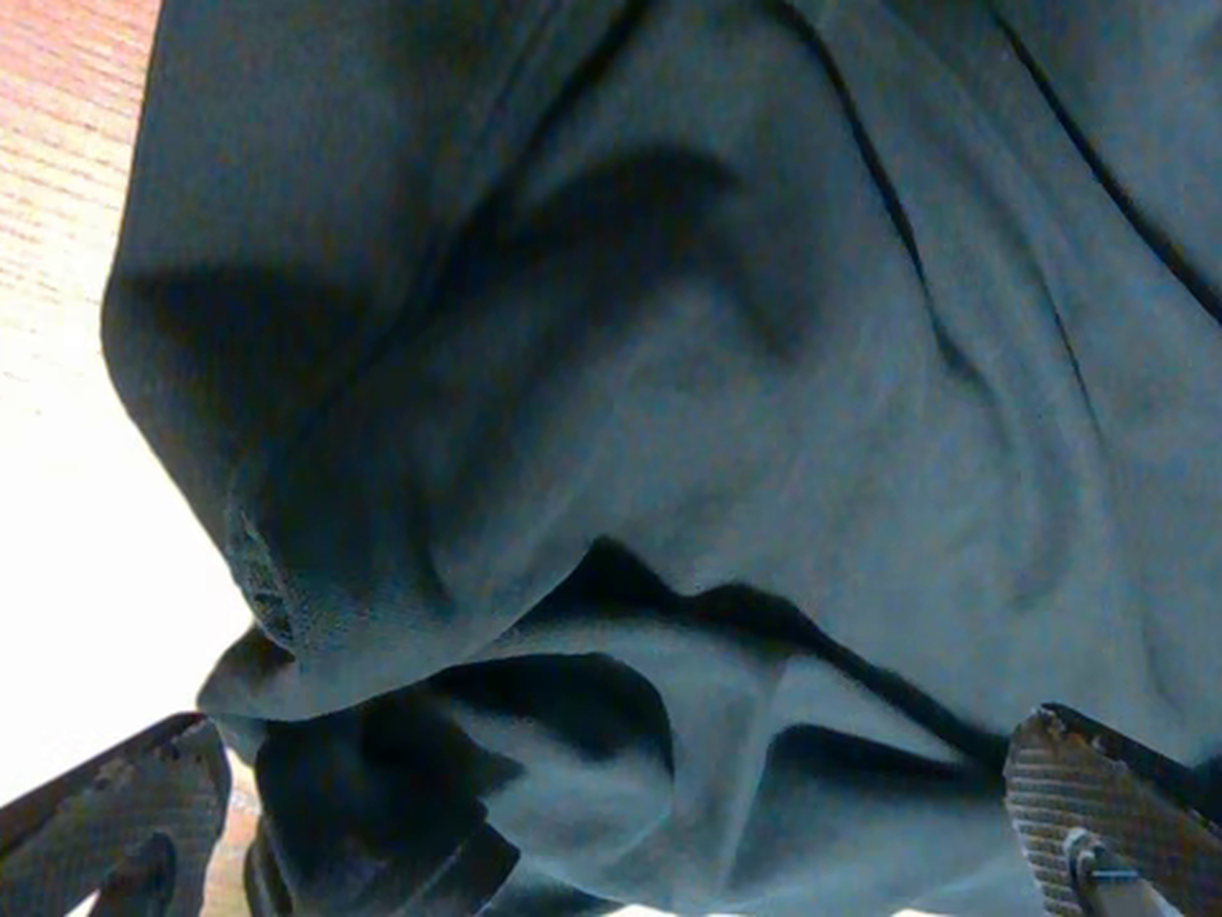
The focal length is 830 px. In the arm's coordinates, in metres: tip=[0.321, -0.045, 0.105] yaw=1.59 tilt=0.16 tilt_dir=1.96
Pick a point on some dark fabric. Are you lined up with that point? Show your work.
Dark fabric: at (770, 370)
Going straight down, the gripper lands at: (553, 457)
Offset right in the image: about 0.049 m
Offset up in the image: about 0.015 m
Image right, in the arm's axes = (cos(yaw), sin(yaw)) = (cos(1.59), sin(1.59)) = (-0.019, 1.000)
Image up, in the arm's axes = (-sin(yaw), cos(yaw)) = (-1.000, -0.019)
Move = offset right * image right + offset up * image up = 0.049 * (-0.019, 1.000) + 0.015 * (-1.000, -0.019) = (-0.016, 0.049) m
New position = tip + move = (0.321, -0.045) + (-0.016, 0.049) = (0.305, 0.004) m
Distance to move = sqrt((-0.016)^2 + 0.049^2) = 0.052 m
Lined up (within 0.02 m)? 0.052 >= 0.02, so no
